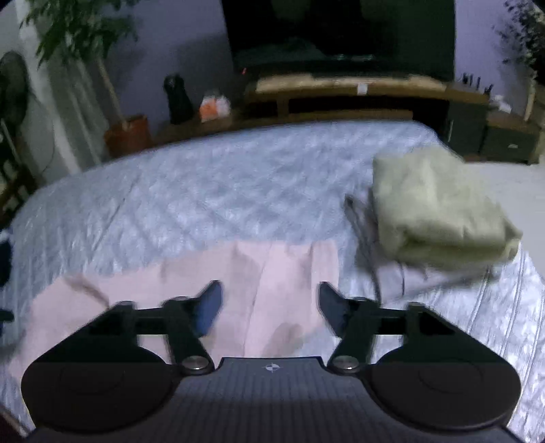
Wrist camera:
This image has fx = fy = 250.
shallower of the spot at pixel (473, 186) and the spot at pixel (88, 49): The spot at pixel (473, 186).
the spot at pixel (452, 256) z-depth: 0.206 m.
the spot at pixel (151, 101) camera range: 1.228 m.
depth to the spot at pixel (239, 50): 0.866 m.
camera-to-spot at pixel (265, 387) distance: 0.048 m.
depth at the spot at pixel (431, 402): 0.037 m.
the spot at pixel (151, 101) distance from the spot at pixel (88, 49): 0.531 m.
